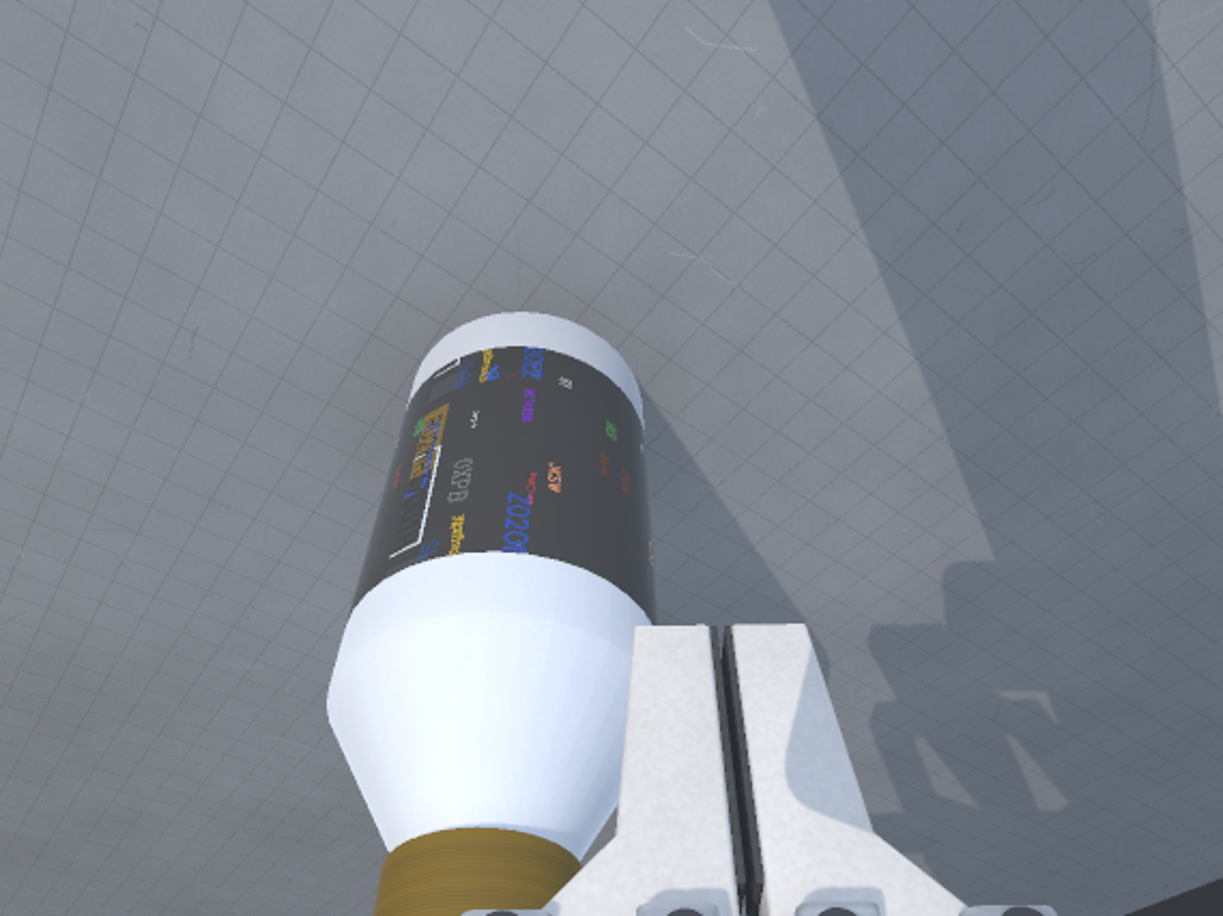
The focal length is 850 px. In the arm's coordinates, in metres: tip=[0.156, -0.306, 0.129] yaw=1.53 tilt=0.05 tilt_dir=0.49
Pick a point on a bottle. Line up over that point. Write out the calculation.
Bottle: at (495, 631)
Where the gripper would land: (662, 242)
Offset right in the image ≈ -0.030 m
Offset up in the image ≈ -0.017 m
Image right, in the arm's axes = (cos(yaw), sin(yaw)) = (cos(1.53), sin(1.53)) = (0.041, 0.999)
Image up, in the arm's axes = (-sin(yaw), cos(yaw)) = (-0.999, 0.041)
Move = offset right · image right + offset up · image up = -0.030 · (0.041, 0.999) + (-0.017) · (-0.999, 0.041) = (0.016, -0.031) m
Goal = tip + move = (0.156, -0.306) + (0.016, -0.031) = (0.172, -0.337) m
Distance to move = √(0.016² + (-0.031)²) = 0.035 m
Lined up before the move (within 0.02 m)? 0.035 ≥ 0.02, so no
